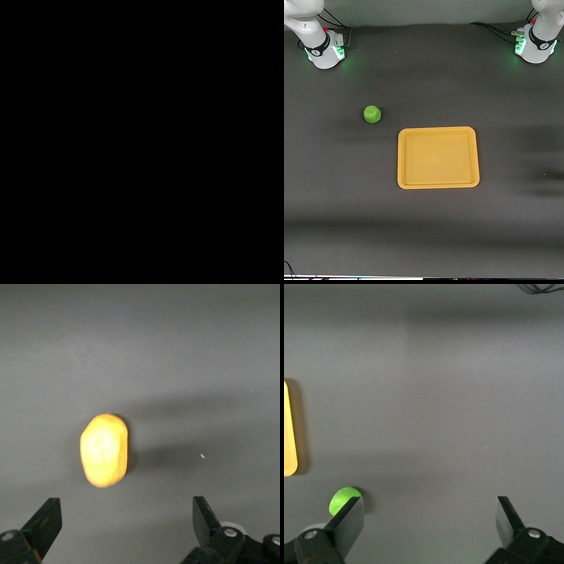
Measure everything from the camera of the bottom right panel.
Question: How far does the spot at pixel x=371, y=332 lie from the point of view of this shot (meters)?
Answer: 0.572 m

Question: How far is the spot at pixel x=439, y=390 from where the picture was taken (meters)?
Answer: 0.574 m

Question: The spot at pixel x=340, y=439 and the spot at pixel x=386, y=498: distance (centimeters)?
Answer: 20.4 cm

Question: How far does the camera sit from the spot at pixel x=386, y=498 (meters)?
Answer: 0.632 m

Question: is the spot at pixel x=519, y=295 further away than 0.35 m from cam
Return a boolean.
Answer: true

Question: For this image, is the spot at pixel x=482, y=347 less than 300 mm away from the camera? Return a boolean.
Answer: false

